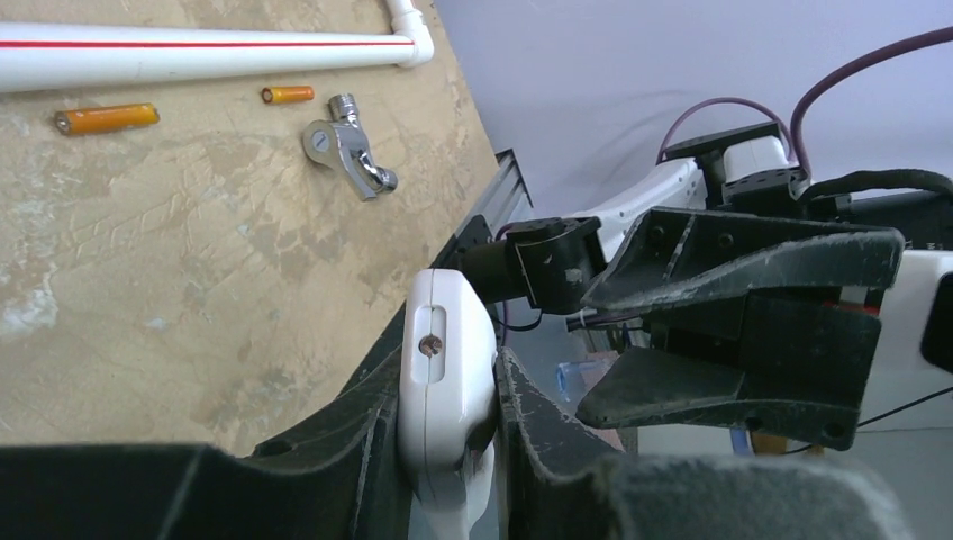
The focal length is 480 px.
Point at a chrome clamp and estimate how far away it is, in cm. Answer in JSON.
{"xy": [350, 152], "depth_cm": 35.0}
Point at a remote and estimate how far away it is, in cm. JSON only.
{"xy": [447, 360], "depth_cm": 10.1}
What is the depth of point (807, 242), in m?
0.185
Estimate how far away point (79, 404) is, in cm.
19.5
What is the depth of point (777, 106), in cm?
61.7
